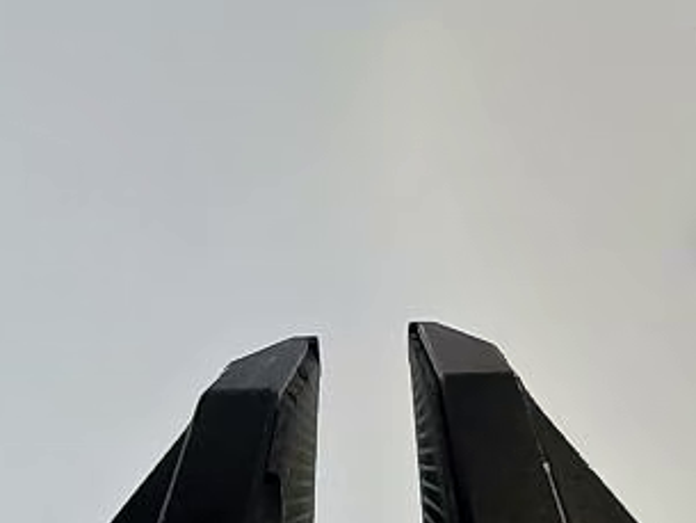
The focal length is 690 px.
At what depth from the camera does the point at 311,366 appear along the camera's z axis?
0.09m

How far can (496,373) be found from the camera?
7.6 centimetres

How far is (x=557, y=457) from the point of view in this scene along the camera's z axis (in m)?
0.07

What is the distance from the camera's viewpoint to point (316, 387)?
0.09m

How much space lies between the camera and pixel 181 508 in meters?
0.06

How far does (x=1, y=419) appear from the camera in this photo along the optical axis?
186mm
